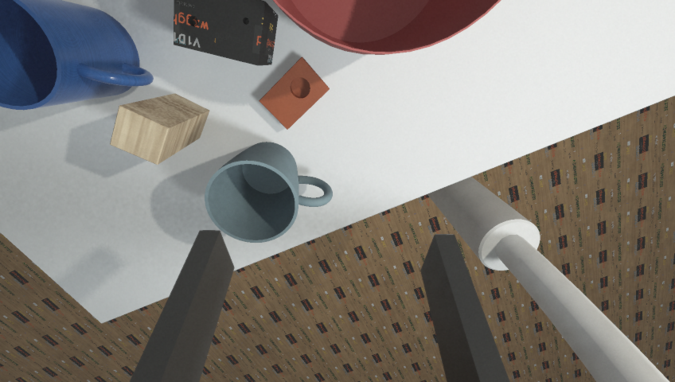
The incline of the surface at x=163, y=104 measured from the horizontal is 90 degrees.
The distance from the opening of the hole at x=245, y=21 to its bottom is 0.3 in.
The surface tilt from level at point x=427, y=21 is 81 degrees.
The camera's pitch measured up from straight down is 24 degrees.
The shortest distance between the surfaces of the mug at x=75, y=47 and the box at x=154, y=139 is 0.5 in.
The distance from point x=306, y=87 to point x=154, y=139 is 6.5 in.
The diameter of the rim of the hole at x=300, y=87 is 0.9 in.
